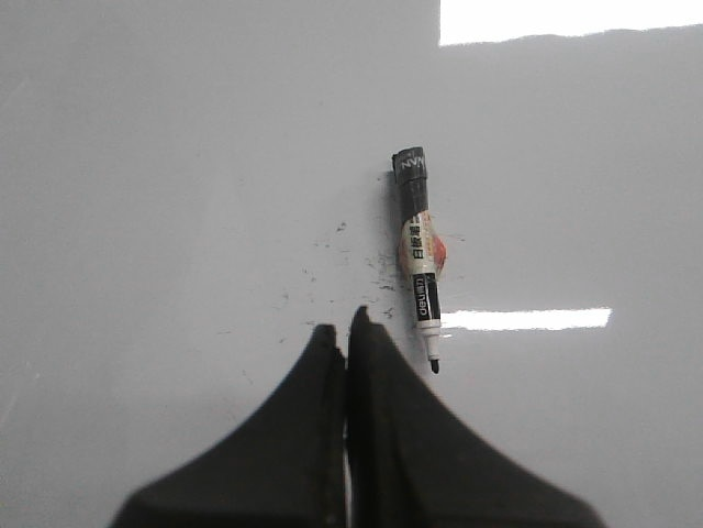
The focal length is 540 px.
Depth to pixel x=160, y=393, please.
about 34.5 cm

How far is it from pixel x=468, y=429 over to pixel x=209, y=78?
about 35.3 cm

Could you check if pixel x=468, y=429 is closer to the camera than 5.6 cm? (yes/no)
no

Is pixel x=647, y=22 more than 82 cm from where the picture was taken? (yes/no)
no

